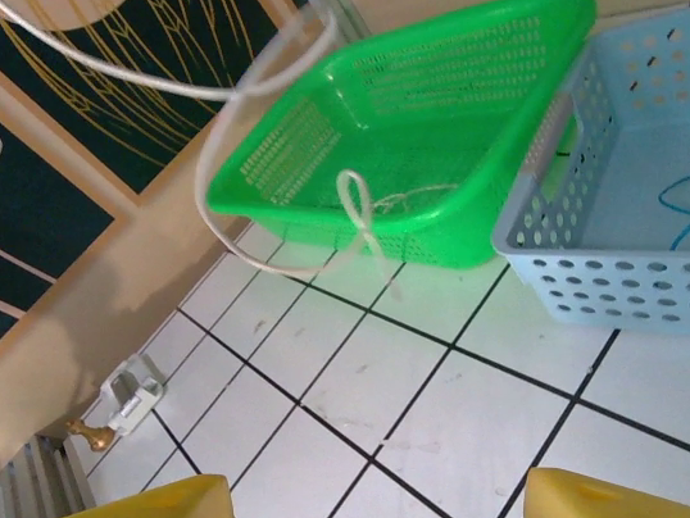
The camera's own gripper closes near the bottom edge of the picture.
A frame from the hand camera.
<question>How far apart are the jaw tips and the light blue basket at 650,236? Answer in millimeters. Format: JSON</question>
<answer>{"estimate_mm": 314}</answer>
